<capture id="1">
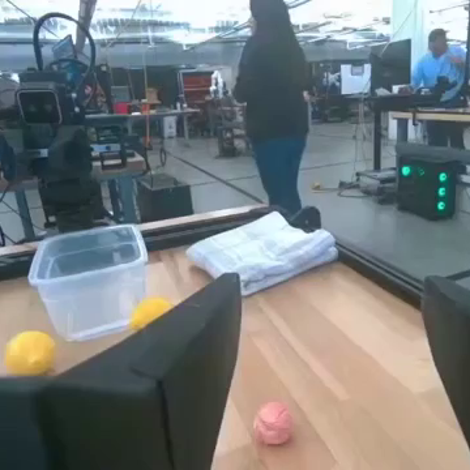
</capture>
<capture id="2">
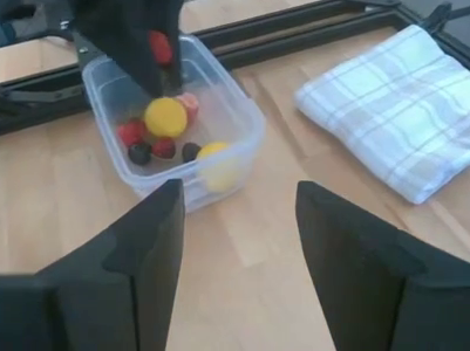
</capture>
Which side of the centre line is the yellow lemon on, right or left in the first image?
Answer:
left
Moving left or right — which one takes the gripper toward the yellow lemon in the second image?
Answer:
left
